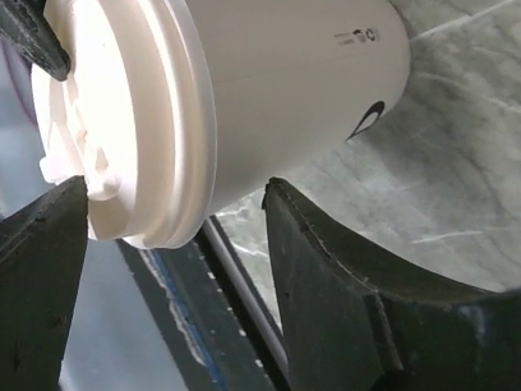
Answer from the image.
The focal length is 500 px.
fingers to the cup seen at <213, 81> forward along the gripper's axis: 0.7 centimetres
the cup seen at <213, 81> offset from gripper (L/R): right by 1.0 centimetres
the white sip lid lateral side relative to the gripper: left
